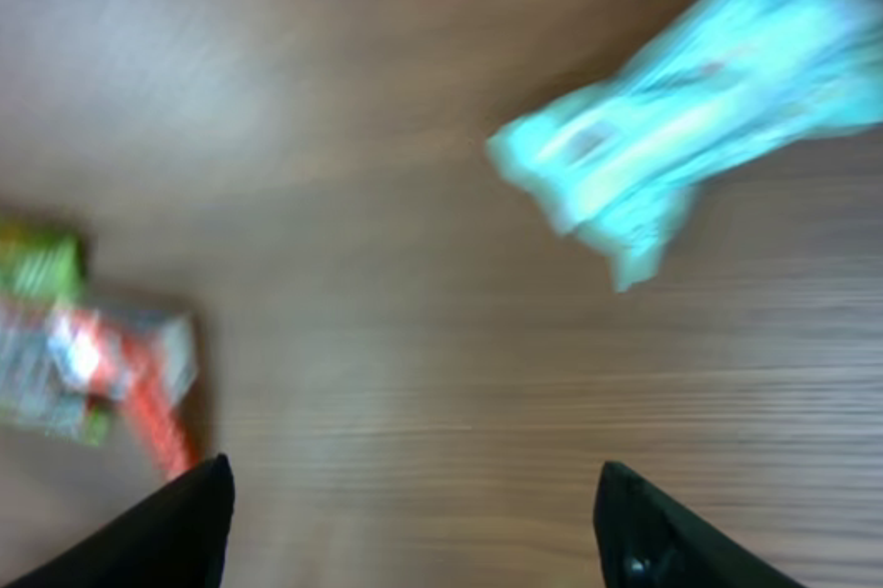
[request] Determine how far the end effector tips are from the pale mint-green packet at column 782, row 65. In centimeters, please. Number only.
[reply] 17.4
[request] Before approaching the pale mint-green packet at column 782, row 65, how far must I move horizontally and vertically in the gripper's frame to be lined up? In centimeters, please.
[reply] 11.6 right / 6.5 up
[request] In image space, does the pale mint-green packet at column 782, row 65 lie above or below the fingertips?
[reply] above
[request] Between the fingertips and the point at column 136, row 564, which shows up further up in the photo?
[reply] the fingertips
